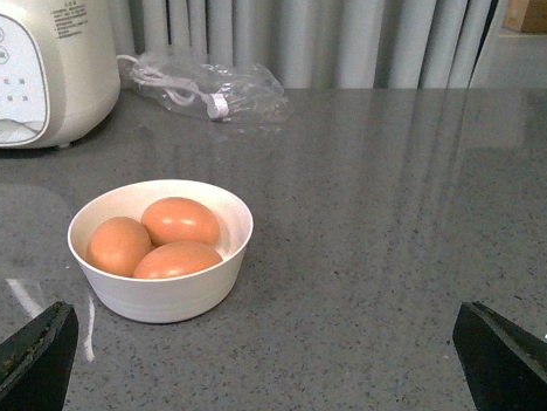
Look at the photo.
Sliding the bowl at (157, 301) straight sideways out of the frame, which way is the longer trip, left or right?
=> right
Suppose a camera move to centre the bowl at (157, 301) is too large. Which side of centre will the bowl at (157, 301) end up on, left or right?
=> right
